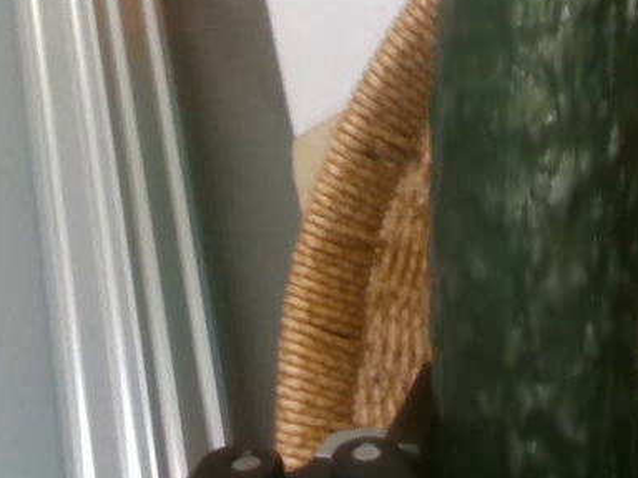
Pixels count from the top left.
> Could you work out the distance between the spot at pixel (364, 209) and the spot at pixel (117, 229), in centimeters?
18.6 cm
> Estimate the camera's range to the spot at pixel (117, 229). Report lengths in centimeters.
41.9 cm
> Could you figure out which of the spot at pixel (152, 281) and the spot at pixel (364, 209) is farther away?
the spot at pixel (152, 281)
> Given 58 cm, is the spot at pixel (293, 321) nearer the camera than that?
yep
> I'd like the distance from the camera to the spot at pixel (132, 430). Report lengths in centimeters.
38.9 cm
> How much more remote from the camera is the spot at pixel (328, 29) than the spot at pixel (321, 385), in centimeters?
8.0 cm
